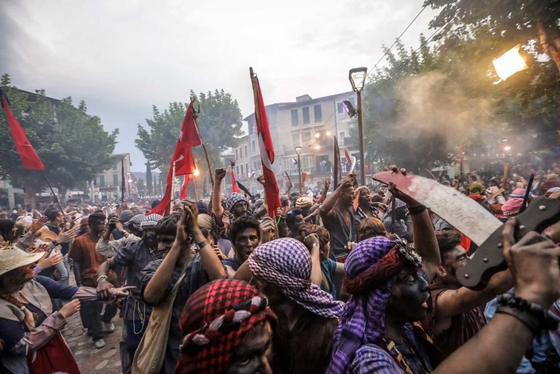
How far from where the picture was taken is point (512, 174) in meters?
20.9

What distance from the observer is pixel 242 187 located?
314 inches

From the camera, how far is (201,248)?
90.4 inches

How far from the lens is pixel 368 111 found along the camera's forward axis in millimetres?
25547

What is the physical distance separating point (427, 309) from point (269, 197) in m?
2.03

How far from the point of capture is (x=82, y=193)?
151 ft

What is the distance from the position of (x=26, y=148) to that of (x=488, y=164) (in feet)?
110

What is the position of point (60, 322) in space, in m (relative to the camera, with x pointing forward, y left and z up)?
(2.64, 1.99, -1.23)

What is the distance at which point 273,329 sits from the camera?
4.52 ft

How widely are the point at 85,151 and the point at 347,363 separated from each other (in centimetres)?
3641

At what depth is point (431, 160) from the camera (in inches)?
907

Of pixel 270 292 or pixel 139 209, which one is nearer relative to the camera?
pixel 270 292

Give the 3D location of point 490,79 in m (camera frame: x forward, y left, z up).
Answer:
(9.68, -7.01, 3.56)

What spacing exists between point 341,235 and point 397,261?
307cm

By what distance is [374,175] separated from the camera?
1.80 meters

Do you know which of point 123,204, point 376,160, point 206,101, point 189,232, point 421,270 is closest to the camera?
point 421,270

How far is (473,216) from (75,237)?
23.1ft

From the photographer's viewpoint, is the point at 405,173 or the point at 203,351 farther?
the point at 405,173

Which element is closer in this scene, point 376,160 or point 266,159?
point 266,159

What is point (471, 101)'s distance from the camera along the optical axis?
14945 millimetres

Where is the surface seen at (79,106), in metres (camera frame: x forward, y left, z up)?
(32.56, 22.40, 9.02)

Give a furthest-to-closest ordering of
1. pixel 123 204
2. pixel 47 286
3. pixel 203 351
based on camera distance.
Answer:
1. pixel 123 204
2. pixel 47 286
3. pixel 203 351

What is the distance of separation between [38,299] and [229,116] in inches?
1624
